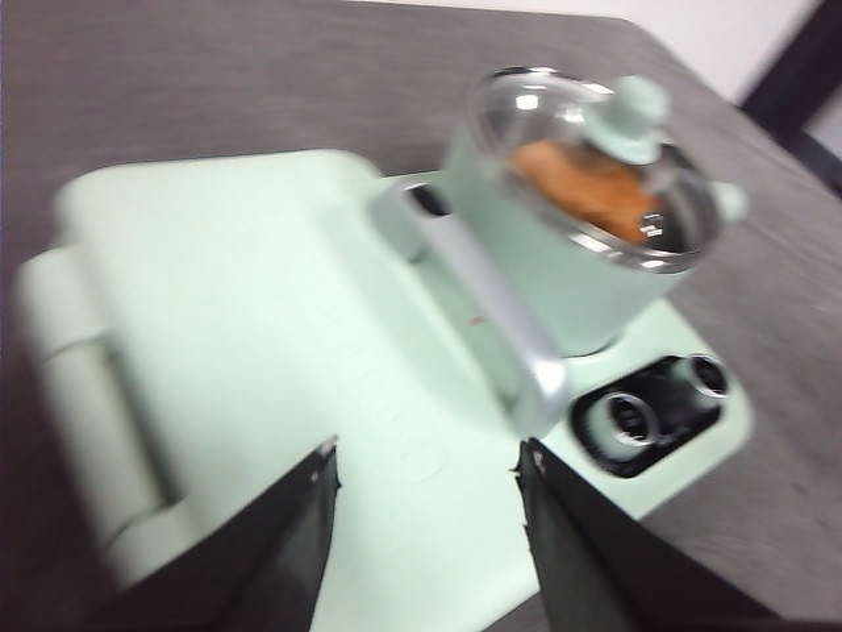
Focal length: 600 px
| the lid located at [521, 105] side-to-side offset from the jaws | 5.6 cm to the right. |
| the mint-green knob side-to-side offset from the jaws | 9.8 cm to the right. |
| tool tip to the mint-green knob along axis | 22.3 cm. |
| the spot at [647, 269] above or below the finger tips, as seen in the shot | Above. |
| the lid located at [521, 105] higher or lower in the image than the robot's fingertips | Higher. |
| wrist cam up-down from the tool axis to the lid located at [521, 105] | 6.3 cm up. |
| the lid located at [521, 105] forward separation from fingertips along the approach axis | 29.2 cm. |
